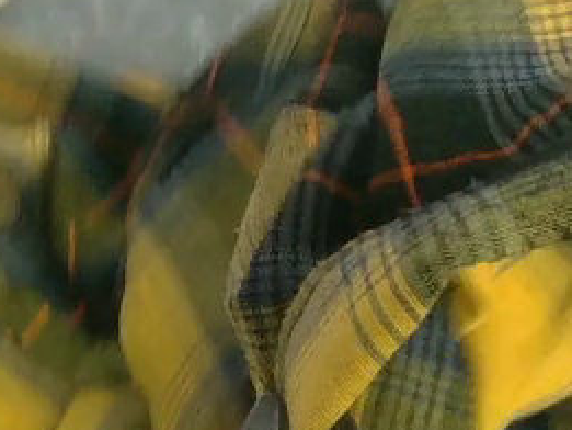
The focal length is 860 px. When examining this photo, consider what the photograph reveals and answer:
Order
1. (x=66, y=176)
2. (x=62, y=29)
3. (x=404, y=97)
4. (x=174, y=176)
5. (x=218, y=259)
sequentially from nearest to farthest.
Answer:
(x=404, y=97) → (x=218, y=259) → (x=174, y=176) → (x=66, y=176) → (x=62, y=29)

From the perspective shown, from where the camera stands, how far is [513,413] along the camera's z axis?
0.17 m

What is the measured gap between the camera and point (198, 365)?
202 mm

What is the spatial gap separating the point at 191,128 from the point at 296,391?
0.12 m

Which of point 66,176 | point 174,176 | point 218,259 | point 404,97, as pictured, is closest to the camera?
point 404,97

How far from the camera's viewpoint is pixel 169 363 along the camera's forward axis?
8.36 inches

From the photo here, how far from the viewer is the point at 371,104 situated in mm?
167

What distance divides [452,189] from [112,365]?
186 millimetres

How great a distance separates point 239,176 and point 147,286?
40 mm

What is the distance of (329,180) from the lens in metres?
0.16

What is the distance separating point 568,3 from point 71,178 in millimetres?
222

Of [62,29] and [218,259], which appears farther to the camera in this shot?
[62,29]

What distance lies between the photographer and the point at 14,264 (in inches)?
11.02

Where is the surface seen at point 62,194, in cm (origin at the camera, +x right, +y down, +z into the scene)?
(-8.4, -0.7, 32.9)

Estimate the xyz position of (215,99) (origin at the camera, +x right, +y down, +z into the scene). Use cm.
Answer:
(-1.8, -2.9, 22.6)

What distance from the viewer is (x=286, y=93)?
209mm

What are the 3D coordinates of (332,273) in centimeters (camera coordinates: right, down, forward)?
(0.7, 0.9, 13.0)

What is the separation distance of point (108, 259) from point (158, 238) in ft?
0.29

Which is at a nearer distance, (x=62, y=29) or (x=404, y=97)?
(x=404, y=97)

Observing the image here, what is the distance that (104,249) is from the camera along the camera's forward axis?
12.18 inches

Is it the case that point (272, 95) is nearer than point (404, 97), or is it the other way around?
point (404, 97)

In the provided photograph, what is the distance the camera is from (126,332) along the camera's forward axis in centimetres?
24.5

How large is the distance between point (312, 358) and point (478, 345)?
0.153 feet
